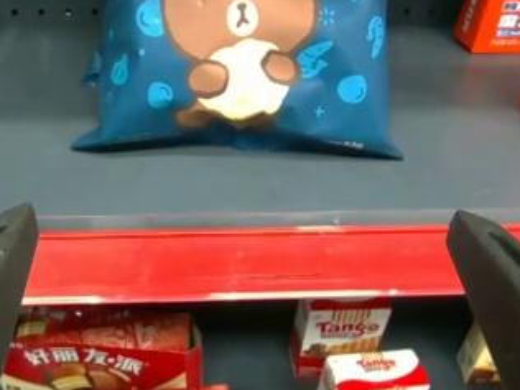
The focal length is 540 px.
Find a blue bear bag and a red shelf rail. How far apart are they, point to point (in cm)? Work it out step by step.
Blue bear bag: pixel (237, 65), depth: about 30.3 cm
Red shelf rail: pixel (246, 264), depth: about 30.4 cm
Offset in the image plane: about 11.3 cm
Depth offset = 30.4 - 30.3 = 0.1 cm
Distance = sqrt(offset in the image plane^2 + depth offset^2) = sqrt(11.3^2 + 0.1^2) = 11.3 cm
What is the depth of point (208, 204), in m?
0.309
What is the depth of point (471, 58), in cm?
48.1
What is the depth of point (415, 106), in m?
0.408
